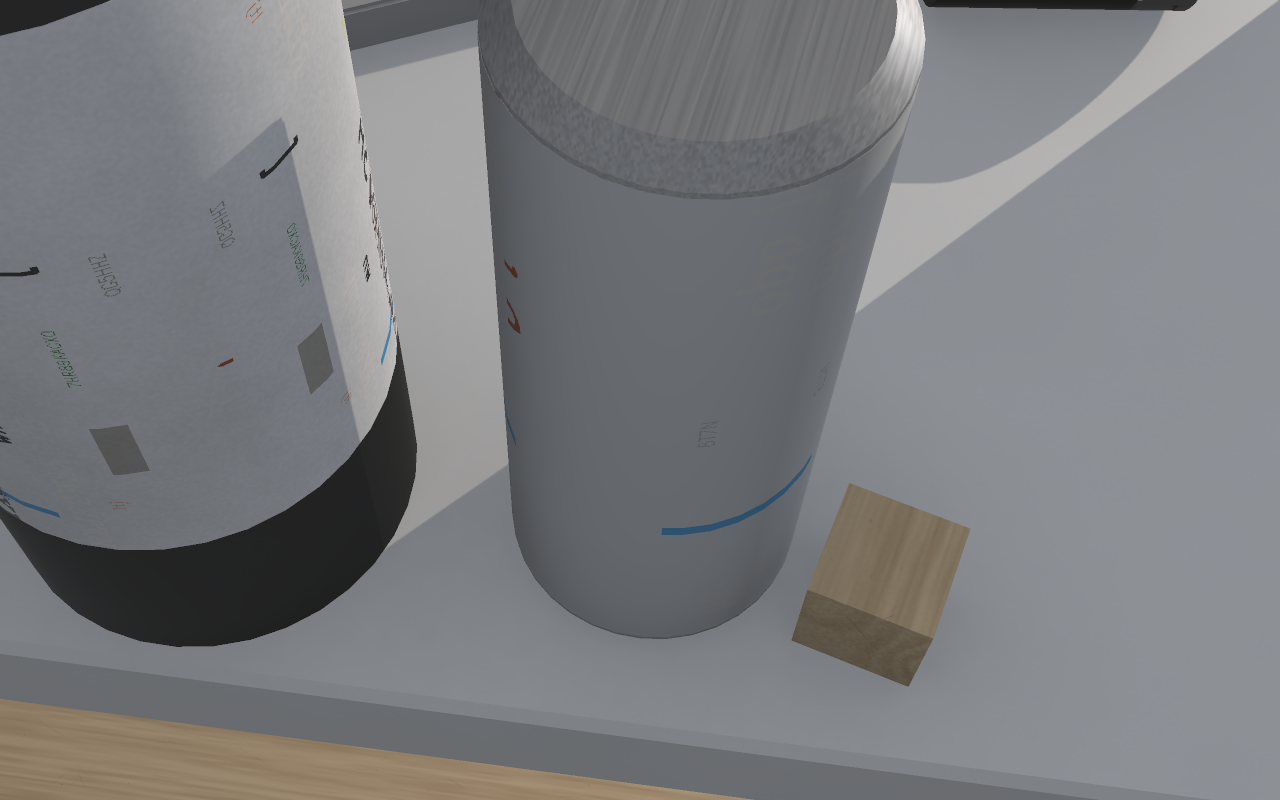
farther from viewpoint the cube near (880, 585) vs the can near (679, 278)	the cube
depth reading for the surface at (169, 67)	6.4 inches
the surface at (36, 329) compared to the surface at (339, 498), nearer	the surface at (36, 329)
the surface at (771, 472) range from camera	9.1 inches
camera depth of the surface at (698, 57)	6.8 inches
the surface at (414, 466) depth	11.6 inches
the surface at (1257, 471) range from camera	11.9 inches
